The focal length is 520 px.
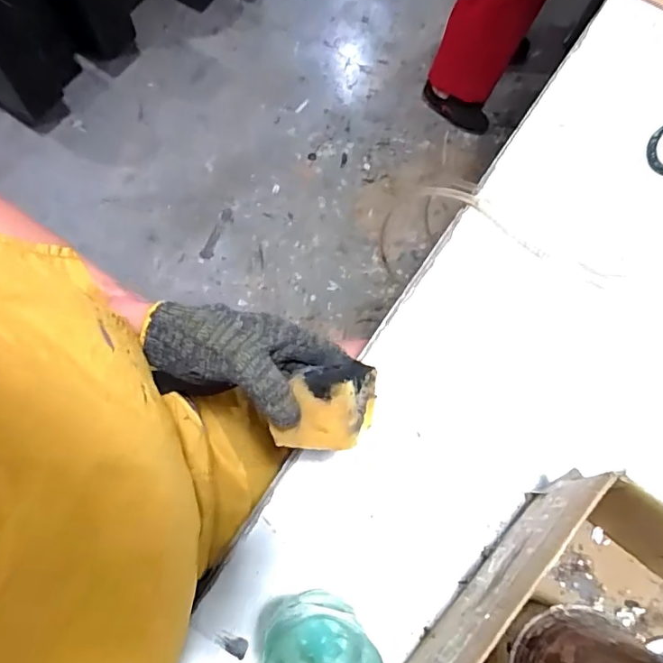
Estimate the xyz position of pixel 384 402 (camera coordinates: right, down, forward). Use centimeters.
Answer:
(5.3, 7.3, 51.5)

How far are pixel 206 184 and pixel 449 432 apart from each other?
1326mm

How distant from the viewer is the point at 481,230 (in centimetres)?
57.8

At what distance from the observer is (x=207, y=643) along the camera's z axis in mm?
428

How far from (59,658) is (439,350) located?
1.381 ft

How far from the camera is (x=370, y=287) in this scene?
1.505 m

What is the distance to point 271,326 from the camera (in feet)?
1.258

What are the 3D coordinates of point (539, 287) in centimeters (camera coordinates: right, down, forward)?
(21.8, -4.3, 55.6)

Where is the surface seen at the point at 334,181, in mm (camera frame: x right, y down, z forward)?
(9, -446, 1655)

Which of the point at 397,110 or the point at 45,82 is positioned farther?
the point at 397,110

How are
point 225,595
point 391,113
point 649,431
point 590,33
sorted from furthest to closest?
point 391,113
point 590,33
point 649,431
point 225,595

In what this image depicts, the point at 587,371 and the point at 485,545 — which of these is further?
the point at 587,371

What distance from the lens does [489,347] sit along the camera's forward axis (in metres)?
0.539

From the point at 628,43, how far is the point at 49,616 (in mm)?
810

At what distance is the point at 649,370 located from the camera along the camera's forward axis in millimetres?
534

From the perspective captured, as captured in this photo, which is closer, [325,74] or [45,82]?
[45,82]

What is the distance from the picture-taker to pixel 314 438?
1.189 ft

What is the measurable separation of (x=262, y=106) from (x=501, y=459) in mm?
1592

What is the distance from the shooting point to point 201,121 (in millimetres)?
1697

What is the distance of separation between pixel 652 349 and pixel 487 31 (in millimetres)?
1294

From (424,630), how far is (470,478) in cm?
14.2

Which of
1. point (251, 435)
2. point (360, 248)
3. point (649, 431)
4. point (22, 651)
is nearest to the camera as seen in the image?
point (22, 651)

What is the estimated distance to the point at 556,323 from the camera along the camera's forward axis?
54.7 centimetres
